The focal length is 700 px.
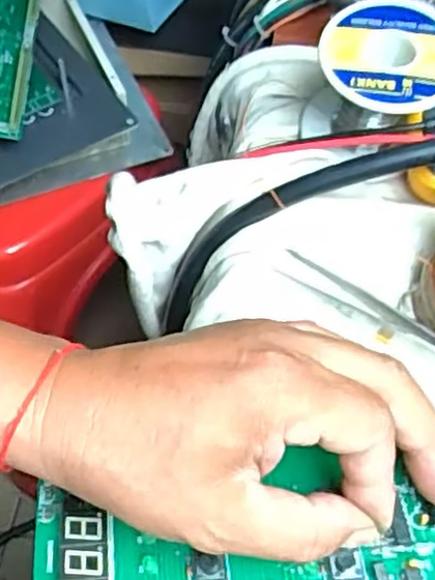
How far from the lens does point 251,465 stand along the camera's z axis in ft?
0.781

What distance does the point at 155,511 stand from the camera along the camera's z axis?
0.764 feet

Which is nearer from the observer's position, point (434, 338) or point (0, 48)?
point (434, 338)

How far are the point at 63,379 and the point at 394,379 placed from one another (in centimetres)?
11.7

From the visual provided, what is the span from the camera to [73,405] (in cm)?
23.7

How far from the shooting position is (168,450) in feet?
0.744

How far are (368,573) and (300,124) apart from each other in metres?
0.235

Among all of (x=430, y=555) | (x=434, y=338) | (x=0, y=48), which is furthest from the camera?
(x=0, y=48)

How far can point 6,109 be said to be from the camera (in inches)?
21.60

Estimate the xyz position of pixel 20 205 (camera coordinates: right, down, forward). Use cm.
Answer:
(-18.1, -7.8, 62.7)

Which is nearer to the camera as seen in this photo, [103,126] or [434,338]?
[434,338]

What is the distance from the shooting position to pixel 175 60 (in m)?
0.802

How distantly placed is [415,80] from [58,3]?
0.476 m

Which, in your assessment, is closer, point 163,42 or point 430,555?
point 430,555

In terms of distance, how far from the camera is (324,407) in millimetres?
232

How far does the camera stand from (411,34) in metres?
0.340

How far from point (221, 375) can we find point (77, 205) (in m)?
0.435

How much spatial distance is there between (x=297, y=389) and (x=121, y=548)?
0.105m

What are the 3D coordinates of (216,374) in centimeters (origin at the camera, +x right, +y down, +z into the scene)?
(-0.1, 2.7, 23.1)

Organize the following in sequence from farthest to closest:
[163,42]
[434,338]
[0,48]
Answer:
[163,42], [0,48], [434,338]

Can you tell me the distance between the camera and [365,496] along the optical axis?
10.00 inches

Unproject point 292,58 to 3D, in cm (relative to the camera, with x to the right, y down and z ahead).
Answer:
(4.4, -13.9, 42.6)

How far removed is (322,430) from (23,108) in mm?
435
